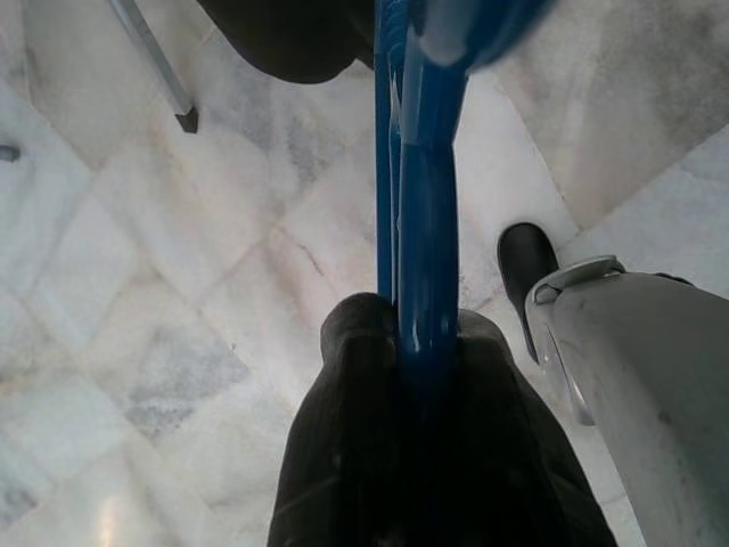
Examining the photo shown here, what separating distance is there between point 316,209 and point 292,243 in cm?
6.3

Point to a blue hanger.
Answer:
(422,205)

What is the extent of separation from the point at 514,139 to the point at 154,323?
24.59 inches

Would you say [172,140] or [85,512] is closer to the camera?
[172,140]

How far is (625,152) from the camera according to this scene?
1.835ft

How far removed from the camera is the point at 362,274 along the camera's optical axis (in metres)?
0.663

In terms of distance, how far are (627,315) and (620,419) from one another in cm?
5.2

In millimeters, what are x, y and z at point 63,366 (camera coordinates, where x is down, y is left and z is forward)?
(169, 563, 827)

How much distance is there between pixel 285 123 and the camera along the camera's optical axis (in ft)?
2.126

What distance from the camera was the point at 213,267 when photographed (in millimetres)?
718

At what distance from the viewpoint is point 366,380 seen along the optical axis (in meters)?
0.067

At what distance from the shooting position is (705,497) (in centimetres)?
11.1

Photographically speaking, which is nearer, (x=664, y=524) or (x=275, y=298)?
(x=664, y=524)

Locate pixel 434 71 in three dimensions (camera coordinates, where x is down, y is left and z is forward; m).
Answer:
(-0.028, -0.008, 0.065)

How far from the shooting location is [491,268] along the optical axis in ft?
2.036

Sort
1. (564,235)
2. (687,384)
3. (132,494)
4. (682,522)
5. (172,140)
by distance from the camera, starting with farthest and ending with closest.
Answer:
(132,494), (172,140), (564,235), (687,384), (682,522)

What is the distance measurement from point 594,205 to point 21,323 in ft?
3.189

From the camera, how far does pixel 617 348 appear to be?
6.78 inches
